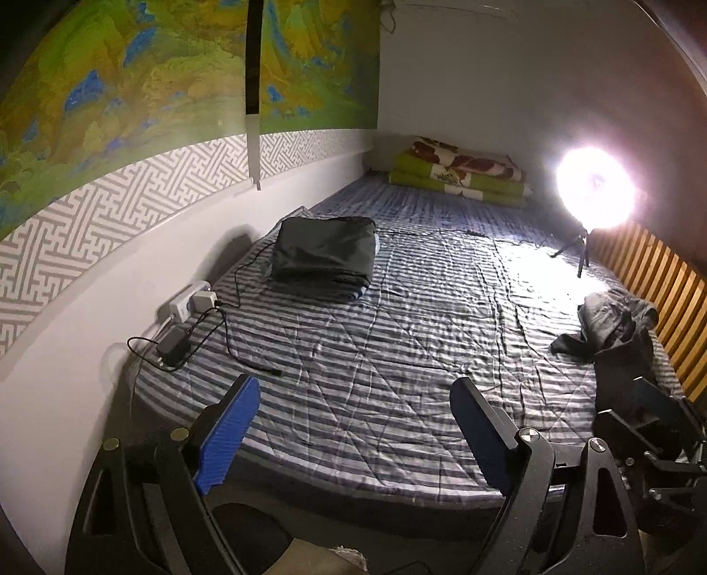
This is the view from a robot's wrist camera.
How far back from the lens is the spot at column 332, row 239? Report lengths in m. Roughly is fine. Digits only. 0.72
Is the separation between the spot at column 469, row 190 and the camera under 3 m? yes
